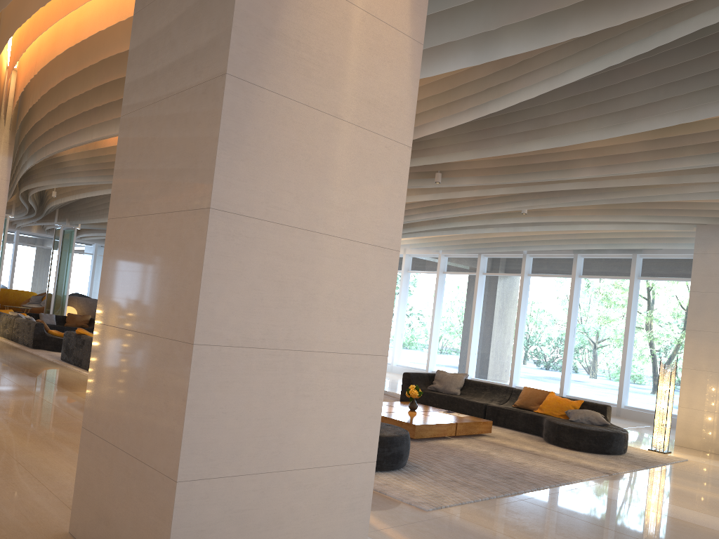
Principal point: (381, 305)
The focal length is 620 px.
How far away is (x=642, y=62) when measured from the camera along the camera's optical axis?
5.42 metres

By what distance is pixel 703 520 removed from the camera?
559 centimetres

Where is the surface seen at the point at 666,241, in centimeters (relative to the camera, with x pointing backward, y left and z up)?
(-1207, -554, 125)

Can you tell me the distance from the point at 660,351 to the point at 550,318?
2699 mm

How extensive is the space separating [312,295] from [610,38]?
306 cm

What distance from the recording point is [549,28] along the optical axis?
4.37m

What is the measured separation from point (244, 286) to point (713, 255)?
361 inches

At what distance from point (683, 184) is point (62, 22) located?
7.51m

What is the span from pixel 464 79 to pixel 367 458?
12.6 ft

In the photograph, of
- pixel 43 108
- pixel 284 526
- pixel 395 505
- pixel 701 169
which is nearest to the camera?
pixel 284 526

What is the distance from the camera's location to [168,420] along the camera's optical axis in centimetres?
292

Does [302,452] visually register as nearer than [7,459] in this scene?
Yes

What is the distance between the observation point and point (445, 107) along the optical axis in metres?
6.32

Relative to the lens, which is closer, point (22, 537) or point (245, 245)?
point (245, 245)

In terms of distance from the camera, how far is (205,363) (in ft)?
9.41

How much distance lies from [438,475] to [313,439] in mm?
3060

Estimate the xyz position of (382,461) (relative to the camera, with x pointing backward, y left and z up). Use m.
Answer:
(-5.93, -0.01, -1.49)

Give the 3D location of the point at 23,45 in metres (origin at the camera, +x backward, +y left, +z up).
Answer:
(-7.04, 4.05, 2.94)

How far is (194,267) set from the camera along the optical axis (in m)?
2.89

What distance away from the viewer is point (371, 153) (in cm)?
350

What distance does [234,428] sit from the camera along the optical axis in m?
2.99

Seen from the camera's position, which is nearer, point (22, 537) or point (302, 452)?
point (302, 452)

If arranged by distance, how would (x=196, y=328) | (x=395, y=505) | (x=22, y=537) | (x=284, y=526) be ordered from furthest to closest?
(x=395, y=505), (x=22, y=537), (x=284, y=526), (x=196, y=328)
